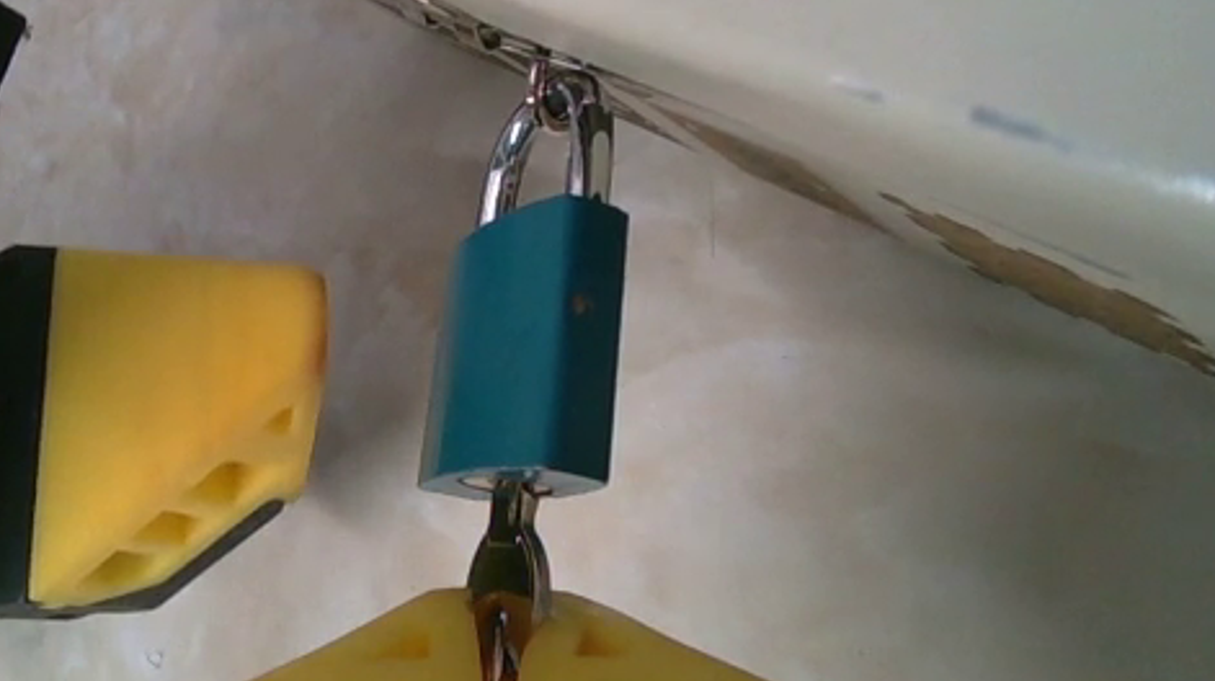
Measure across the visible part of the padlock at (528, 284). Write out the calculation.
Actual size ~ 1.6 cm
Endpoints: (452, 278), (619, 292)
Size in pixels = sqrt((619 - 452)**2 + (292 - 278)**2) = 168 px
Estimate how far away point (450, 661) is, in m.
0.077
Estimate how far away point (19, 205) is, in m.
0.395
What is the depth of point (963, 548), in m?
0.112
